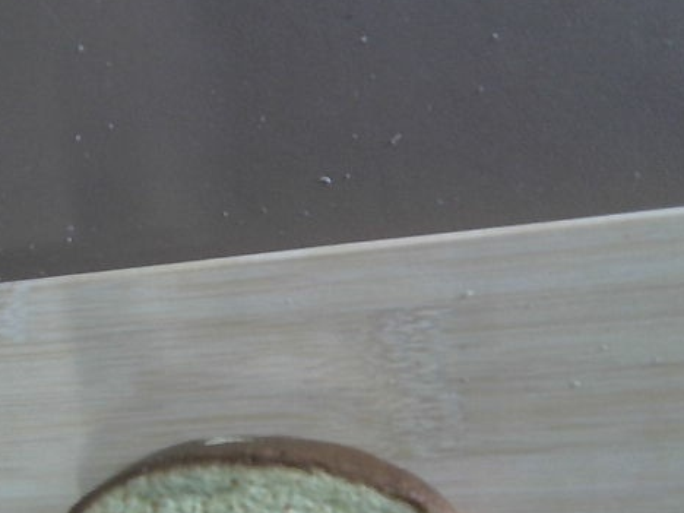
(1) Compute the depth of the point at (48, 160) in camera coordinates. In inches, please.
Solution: about 7.8 inches
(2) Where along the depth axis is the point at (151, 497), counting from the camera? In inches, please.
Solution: about 6.3 inches
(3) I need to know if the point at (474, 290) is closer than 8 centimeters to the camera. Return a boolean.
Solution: false
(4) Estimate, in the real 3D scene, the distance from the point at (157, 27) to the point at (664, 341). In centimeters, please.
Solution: about 15.8 centimeters
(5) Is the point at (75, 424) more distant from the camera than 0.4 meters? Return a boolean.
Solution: false
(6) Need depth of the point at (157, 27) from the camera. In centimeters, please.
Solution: about 19.3 centimeters
